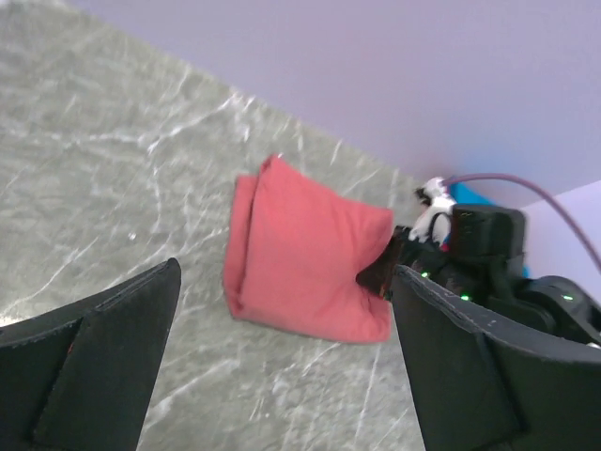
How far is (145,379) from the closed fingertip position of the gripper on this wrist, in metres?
0.062

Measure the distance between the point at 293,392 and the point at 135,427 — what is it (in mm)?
373

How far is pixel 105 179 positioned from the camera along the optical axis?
406 millimetres

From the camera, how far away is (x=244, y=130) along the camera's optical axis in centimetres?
54.5

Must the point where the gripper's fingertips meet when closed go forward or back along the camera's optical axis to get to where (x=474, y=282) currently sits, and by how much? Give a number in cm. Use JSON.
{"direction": "forward", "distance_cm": 22.9}

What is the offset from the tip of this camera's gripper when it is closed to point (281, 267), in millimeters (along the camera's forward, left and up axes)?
(310, 16, -31)

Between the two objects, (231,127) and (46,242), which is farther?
(231,127)

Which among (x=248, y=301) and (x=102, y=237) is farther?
(x=248, y=301)

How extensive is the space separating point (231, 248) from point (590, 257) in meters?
0.725

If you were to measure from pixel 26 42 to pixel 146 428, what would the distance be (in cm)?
43.1

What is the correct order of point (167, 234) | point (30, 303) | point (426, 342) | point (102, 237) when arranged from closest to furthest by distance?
point (426, 342) → point (30, 303) → point (102, 237) → point (167, 234)

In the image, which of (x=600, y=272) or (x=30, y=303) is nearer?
(x=30, y=303)

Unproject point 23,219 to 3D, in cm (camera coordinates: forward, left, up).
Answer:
(34.9, 26.5, 0.8)

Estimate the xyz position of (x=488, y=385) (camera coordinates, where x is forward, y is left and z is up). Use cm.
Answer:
(7.2, -3.8, -3.1)

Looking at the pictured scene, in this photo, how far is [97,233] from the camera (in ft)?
1.257

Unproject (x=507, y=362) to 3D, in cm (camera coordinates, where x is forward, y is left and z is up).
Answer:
(6.5, -3.8, -2.4)

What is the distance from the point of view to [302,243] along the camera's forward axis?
48.5cm

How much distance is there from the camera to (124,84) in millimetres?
456

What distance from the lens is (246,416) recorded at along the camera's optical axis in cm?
41.2

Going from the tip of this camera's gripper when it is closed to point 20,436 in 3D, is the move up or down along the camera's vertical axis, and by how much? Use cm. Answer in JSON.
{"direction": "down", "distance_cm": 2.2}

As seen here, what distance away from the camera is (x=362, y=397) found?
1.680ft

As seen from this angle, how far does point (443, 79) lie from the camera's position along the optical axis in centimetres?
53.5

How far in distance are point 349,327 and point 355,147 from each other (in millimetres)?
345

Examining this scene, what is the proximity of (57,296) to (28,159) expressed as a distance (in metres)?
0.143

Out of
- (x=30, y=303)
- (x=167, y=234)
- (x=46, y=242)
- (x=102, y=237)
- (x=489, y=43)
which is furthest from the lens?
(x=489, y=43)

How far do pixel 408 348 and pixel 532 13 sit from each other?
1.631 ft

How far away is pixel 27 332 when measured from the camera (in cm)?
7.8
